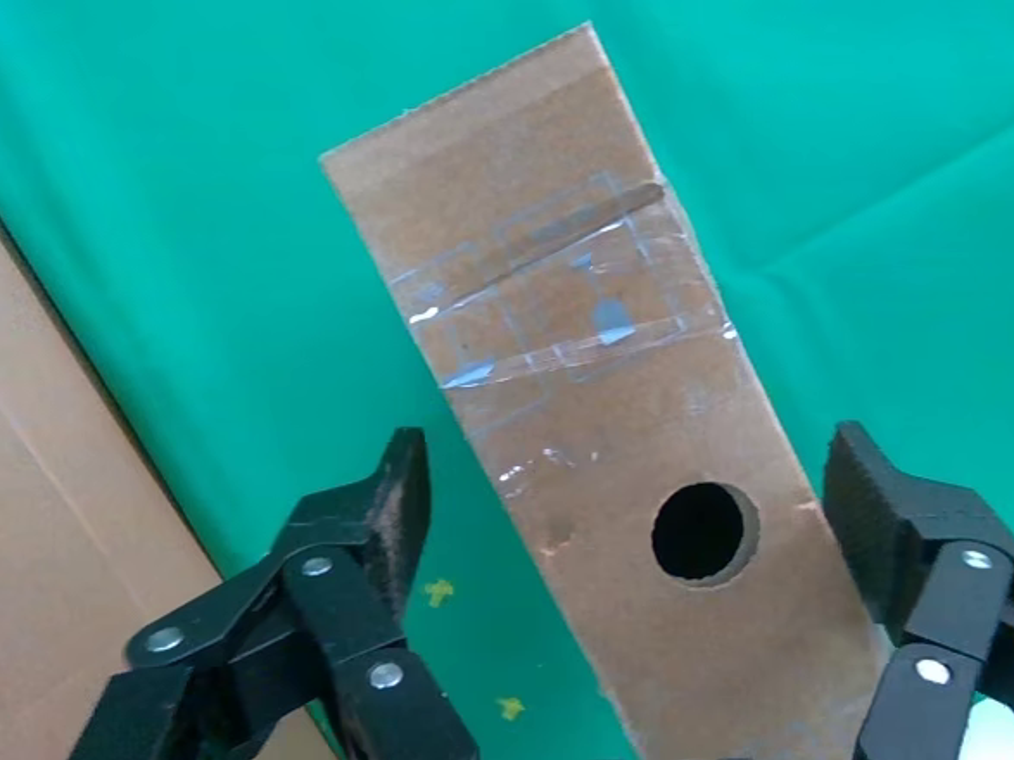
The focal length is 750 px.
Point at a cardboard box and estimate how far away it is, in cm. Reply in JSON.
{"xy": [508, 197], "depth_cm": 12.5}
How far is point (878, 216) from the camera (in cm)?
35.8
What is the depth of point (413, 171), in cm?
12.3
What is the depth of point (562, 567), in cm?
13.6
